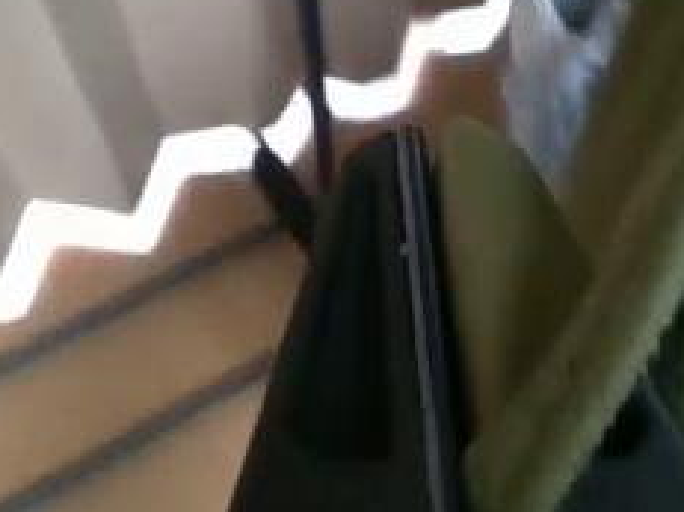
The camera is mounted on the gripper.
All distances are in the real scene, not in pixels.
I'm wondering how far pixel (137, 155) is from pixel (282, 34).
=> 9 inches
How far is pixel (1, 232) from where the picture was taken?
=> 43 inches
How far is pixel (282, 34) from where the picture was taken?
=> 44 inches
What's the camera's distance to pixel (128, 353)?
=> 43 inches
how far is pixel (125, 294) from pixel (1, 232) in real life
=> 6 inches
